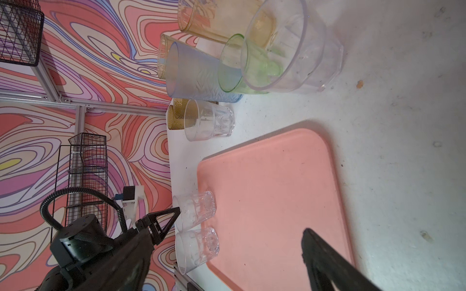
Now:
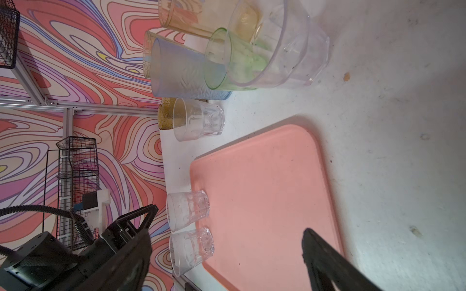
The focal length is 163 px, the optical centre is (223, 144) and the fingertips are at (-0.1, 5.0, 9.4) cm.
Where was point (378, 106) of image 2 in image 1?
[391, 113]
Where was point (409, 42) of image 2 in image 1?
[422, 53]
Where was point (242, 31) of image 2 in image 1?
[256, 37]
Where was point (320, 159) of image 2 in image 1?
[331, 163]
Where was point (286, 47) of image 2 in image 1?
[303, 54]
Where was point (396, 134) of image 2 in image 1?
[408, 141]
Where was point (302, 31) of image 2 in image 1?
[318, 40]
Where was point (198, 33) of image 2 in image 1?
[213, 38]
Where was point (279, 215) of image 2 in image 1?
[287, 218]
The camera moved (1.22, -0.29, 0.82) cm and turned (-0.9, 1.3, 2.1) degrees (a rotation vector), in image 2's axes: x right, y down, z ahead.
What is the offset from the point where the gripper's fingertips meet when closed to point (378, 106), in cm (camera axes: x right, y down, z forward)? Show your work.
In image 1: (391, 113)
Lens distortion: small
With the camera's turn undone = (391, 113) rotated by (0.9, -1.3, -2.1) degrees = (383, 105)
Shift in x = 383 − 378 = 5 px, too small to triangulate
Estimated depth ≈ 14.5 cm
Right of the camera ≈ 13.9 cm
Down from the camera ≈ -3.2 cm
From the fingertips = (right, down, depth) − fingertips = (13.9, -3.2, 14.5) − (-0.1, 5.0, 9.4) = (14.0, -8.2, 5.1) cm
If I closed now, would that point be between the fingertips? no
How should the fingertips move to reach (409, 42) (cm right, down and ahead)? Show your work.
In image 1: (422, 53)
Lens distortion: small
With the camera's turn undone = (422, 53) rotated by (0.9, -1.3, -2.1) degrees = (411, 45)
Shift in y = 45 − 42 = 3 px, too small to triangulate
Estimated depth ≈ 12.9 cm
Right of the camera ≈ 14.7 cm
Down from the camera ≈ -7.6 cm
From the fingertips = (right, down, depth) − fingertips = (14.7, -7.6, 12.9) − (-0.1, 5.0, 9.4) = (14.8, -12.6, 3.5) cm
If I closed now, would that point be between the fingertips? no
